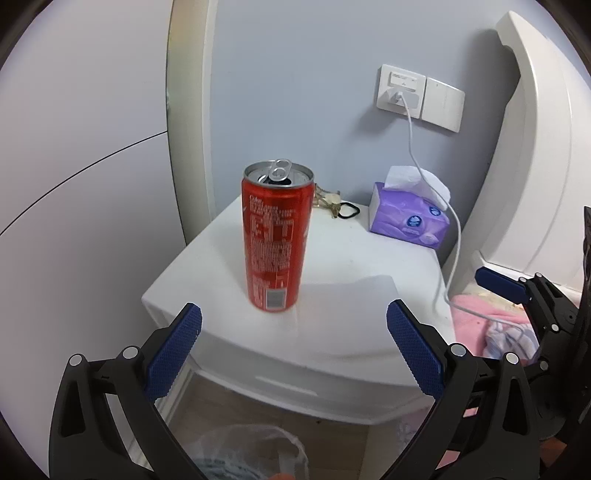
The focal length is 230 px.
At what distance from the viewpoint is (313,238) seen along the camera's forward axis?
345mm

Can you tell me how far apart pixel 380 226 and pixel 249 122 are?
1.061ft

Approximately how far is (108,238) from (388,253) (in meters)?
0.45

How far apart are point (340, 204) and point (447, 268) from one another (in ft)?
0.97

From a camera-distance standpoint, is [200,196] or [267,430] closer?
[267,430]

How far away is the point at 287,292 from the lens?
0.21 meters

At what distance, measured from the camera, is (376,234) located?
36.8 cm

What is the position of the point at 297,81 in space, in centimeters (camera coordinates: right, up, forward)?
(0.6, 29.2, 34.7)

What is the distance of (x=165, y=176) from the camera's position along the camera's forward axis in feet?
1.31

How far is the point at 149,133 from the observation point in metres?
0.32

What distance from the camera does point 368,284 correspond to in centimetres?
27.7

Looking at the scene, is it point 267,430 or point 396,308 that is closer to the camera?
point 396,308

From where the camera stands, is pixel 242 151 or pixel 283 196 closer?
pixel 283 196

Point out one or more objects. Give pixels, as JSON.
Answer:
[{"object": "plastic bag", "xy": [255, 451]}]

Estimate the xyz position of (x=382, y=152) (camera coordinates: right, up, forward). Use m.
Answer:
(0.167, 0.167, 0.389)

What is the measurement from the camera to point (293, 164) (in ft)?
0.58

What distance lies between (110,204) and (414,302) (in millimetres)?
470

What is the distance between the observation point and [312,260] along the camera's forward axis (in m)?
0.30
